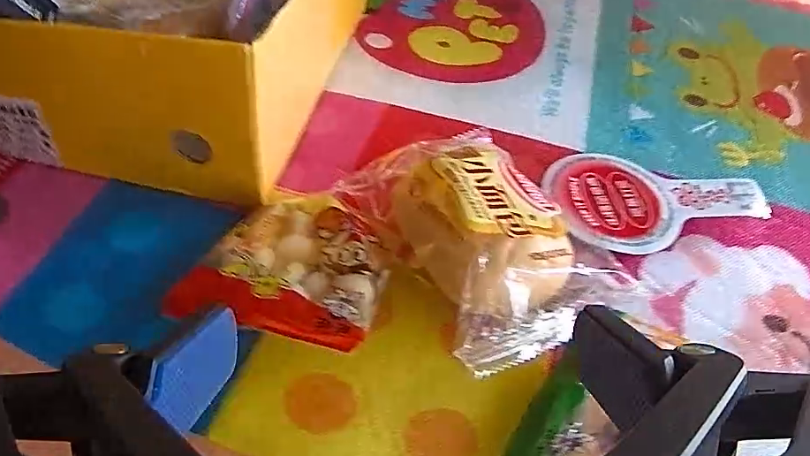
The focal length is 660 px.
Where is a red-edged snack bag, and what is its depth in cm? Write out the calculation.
Location: (302, 269)
Edge pixels: (213, 248), (385, 283)
Apparent span = sqrt((385 - 213)^2 + (283 - 248)^2) = 176 px
Actual span: about 6.2 cm
Distance from the camera = focal length * actual span / apparent span = 660 * 6.2 / 176 = 23.2 cm
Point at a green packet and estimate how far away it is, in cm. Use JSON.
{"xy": [562, 433], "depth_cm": 18.6}
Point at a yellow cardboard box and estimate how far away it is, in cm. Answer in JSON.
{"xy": [184, 114], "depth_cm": 23.9}
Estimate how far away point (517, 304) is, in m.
0.213
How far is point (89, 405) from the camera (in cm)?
7.5
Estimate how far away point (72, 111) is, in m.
0.250
